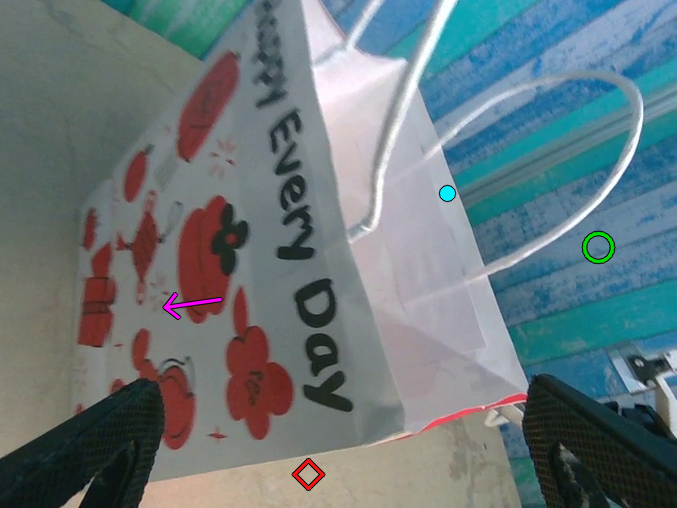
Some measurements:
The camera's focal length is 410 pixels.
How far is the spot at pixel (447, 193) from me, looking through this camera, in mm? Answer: 235 mm
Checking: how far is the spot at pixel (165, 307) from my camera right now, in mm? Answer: 208 mm
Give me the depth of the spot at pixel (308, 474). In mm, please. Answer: 407 mm
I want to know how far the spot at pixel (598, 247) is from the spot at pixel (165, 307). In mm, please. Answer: 814 mm
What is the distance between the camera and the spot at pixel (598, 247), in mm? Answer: 779 mm
